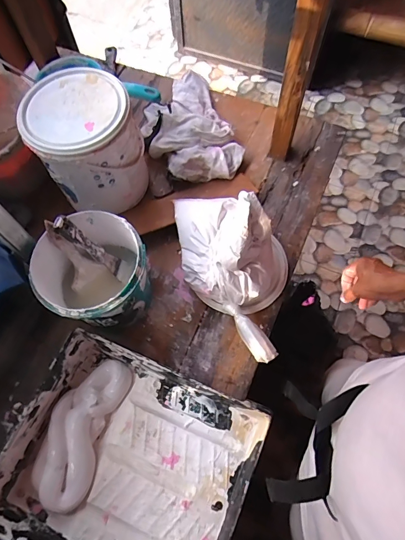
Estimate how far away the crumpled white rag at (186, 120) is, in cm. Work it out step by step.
Edges: (174, 79), (230, 179)
True size ≈ 24.9 cm
Size in the image = √((230 − 174)² + (179 − 79)²) = 115 px
Focal length ≈ 360 px
Distance from the camera = focal length × true size ÷ size in the image = 360 × 24.9 ÷ 115 = 77.9 cm
